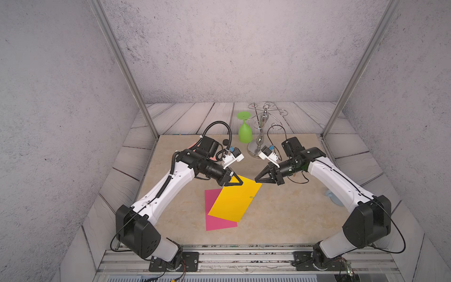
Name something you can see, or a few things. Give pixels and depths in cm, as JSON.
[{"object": "silver metal hanger stand", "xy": [268, 109], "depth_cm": 92.5}, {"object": "green plastic wine glass", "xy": [245, 136], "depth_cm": 101.6}, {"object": "aluminium front rail", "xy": [245, 262], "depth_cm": 75.8}]
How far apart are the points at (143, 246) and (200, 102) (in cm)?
83.6
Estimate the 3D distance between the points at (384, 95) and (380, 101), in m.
0.028
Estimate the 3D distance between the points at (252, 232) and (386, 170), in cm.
65.9
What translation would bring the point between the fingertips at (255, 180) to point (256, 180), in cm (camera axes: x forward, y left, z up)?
-0.6, -0.4, 0.2
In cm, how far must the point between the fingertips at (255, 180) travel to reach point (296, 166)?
17.2
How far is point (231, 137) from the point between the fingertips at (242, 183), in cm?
18.8
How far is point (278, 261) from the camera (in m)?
0.758
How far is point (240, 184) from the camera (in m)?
0.689
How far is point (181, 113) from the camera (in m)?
1.136
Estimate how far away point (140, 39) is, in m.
0.819
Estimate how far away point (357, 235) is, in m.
0.447
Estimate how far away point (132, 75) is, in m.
0.941
